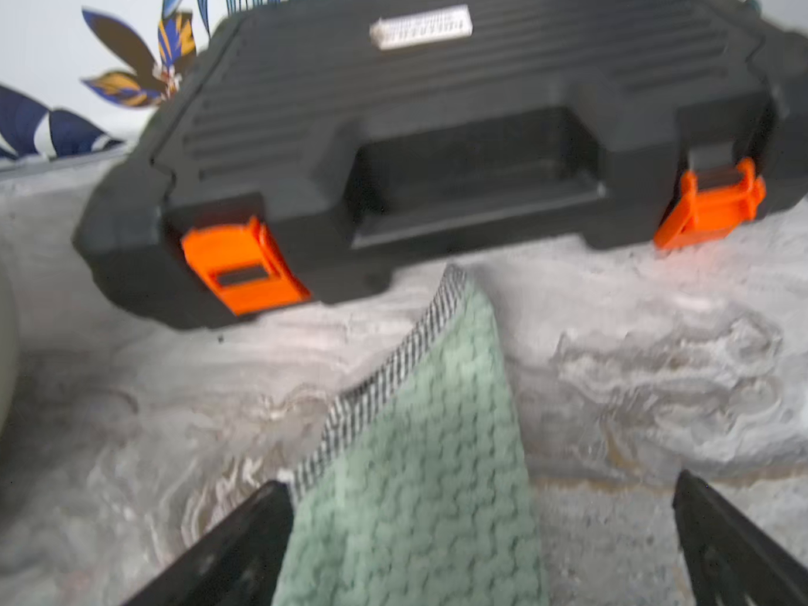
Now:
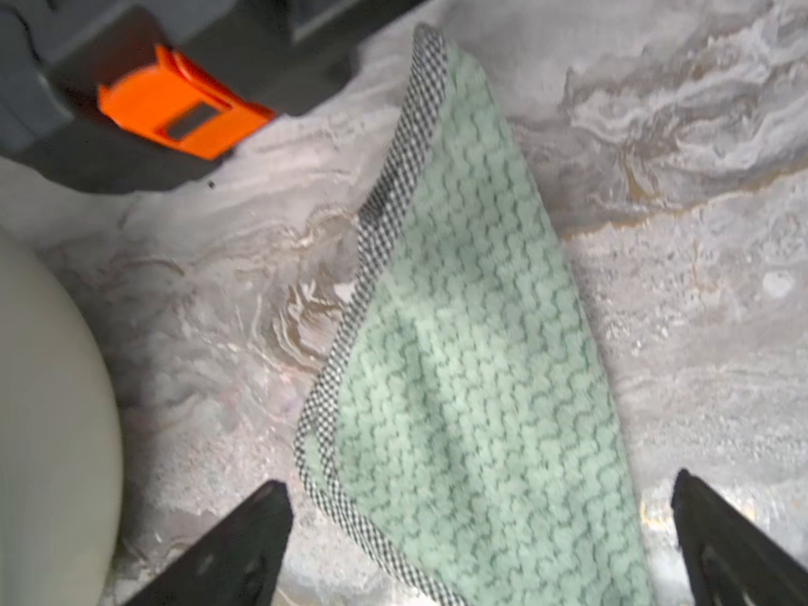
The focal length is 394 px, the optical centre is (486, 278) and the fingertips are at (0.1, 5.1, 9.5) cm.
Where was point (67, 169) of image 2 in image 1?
[117, 280]
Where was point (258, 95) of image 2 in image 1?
[305, 275]
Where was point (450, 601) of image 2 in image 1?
out of view
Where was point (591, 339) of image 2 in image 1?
out of view
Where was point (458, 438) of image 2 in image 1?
out of view
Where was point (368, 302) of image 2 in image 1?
[308, 489]
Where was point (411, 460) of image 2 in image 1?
out of view
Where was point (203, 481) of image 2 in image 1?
out of view
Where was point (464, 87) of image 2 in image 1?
[472, 314]
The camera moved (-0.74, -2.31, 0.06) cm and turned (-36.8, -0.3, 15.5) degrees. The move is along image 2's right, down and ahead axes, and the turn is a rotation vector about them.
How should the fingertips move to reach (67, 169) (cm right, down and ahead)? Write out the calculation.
In image 1: (117, 280)
Lens distortion: small, but non-square pixels can throw off triangulation
Depth by eye ~ 15.6 cm
Right of the camera ~ -16.6 cm
Down from the camera ~ -4.0 cm
Offset = (right, down, depth) - fingertips = (-16.6, -4.0, 15.6) - (0.1, 5.1, 9.5) = (-16.7, -9.1, 6.1) cm
Is that point where the fingertips would close? no
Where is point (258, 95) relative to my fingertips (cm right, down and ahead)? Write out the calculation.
In image 1: (305, 275)
Lens distortion: small, but non-square pixels can throw off triangulation
Depth by eye ~ 16.0 cm
Right of the camera ~ -9.2 cm
Down from the camera ~ -6.9 cm
Offset = (right, down, depth) - fingertips = (-9.2, -6.9, 16.0) - (0.1, 5.1, 9.5) = (-9.3, -12.0, 6.5) cm
Is that point where the fingertips would close? no
